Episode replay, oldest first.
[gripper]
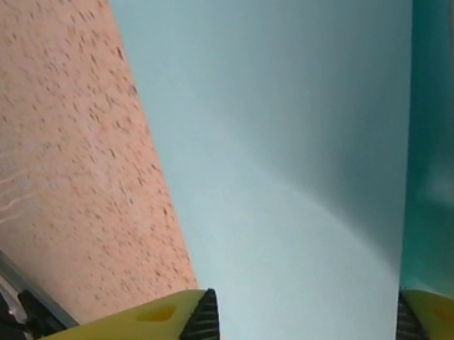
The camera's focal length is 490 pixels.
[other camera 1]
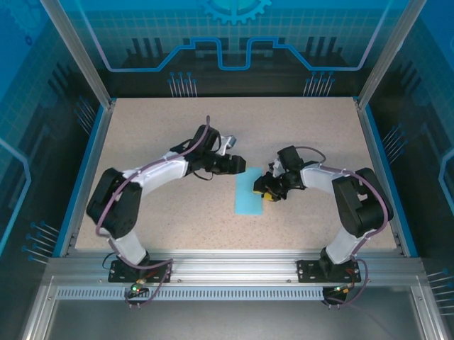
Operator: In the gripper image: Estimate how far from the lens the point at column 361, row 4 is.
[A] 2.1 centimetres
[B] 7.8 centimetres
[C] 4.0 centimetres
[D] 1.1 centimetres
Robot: [B] 7.8 centimetres
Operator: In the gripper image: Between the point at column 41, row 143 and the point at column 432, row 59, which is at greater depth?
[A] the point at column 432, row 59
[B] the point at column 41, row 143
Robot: [B] the point at column 41, row 143
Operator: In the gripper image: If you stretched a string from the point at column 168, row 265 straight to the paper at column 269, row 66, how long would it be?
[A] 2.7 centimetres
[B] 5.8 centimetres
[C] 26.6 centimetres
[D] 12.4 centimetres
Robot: [D] 12.4 centimetres
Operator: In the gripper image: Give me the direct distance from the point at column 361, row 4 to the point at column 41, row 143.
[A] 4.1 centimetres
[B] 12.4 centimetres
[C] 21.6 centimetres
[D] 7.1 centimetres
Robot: [C] 21.6 centimetres
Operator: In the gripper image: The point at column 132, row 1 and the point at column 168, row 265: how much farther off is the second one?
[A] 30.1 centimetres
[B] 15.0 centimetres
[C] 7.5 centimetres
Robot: [C] 7.5 centimetres
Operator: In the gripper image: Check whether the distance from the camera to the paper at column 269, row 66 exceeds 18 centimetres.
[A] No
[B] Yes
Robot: [A] No
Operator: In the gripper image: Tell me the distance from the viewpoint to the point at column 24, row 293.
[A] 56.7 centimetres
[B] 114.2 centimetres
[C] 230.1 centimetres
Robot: [A] 56.7 centimetres
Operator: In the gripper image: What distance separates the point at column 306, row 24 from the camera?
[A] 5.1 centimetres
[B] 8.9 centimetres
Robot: [B] 8.9 centimetres
